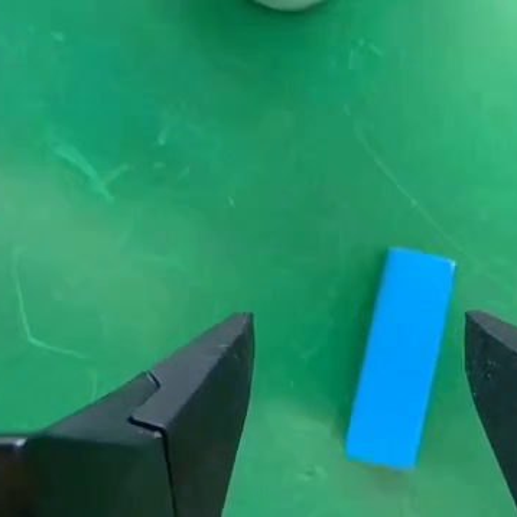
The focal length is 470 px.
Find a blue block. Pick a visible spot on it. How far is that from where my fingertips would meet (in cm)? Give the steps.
Where the fingertips would meet: pixel (369, 335), depth ≈ 10.9 cm
Blue block: pixel (400, 358), depth ≈ 16.4 cm
Ahead = object depth - fingertip depth = 16.4 - 10.9 = 5.5 cm
Right of the fingertips ≈ 1.6 cm
Down from the fingertips ≈ 1.8 cm
Straight-line distance = √(ahead² + right² + down²) = √(5.5² + 1.6² + 1.8²) = 6.0 cm
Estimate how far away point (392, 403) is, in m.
0.163
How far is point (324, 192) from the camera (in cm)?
18.7
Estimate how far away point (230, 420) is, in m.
0.086
